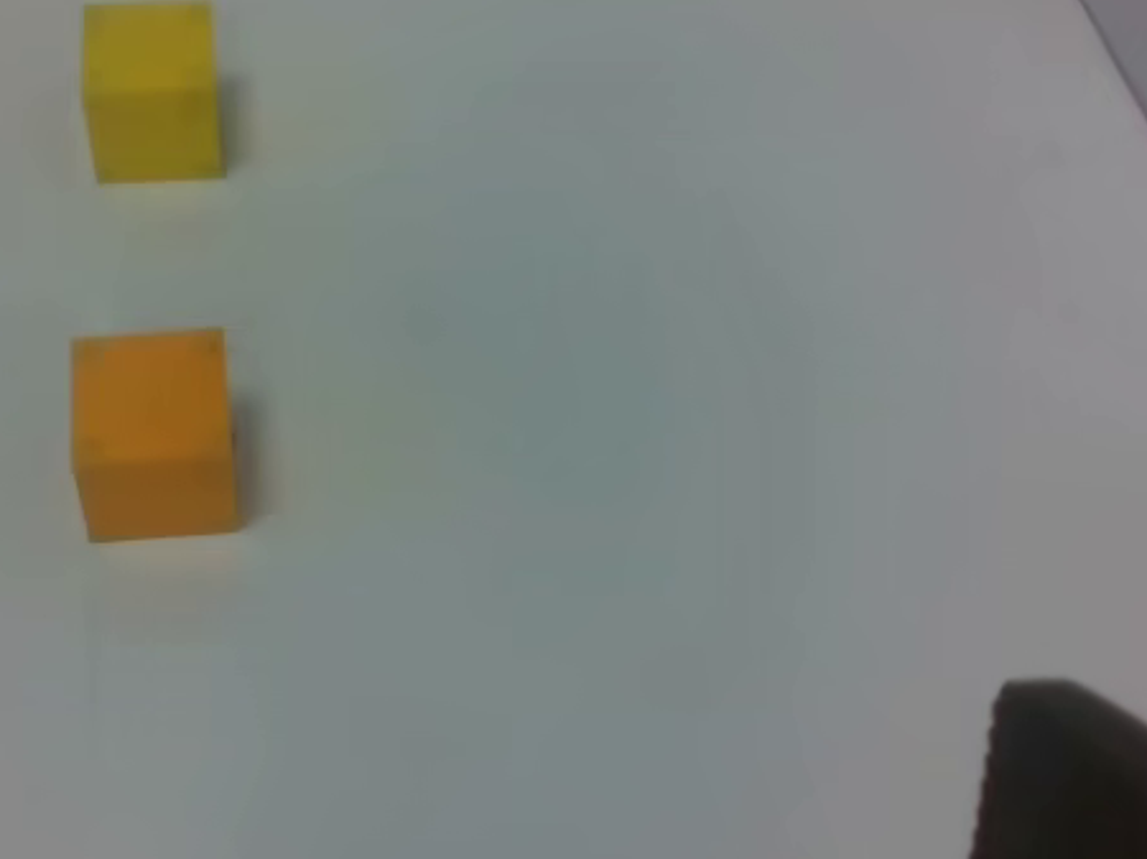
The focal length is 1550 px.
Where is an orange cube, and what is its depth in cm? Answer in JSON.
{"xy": [151, 437], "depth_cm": 38.3}
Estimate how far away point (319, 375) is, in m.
0.452
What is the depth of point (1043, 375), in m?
0.463
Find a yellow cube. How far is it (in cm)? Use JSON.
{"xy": [151, 90], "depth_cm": 46.1}
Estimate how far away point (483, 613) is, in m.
0.404
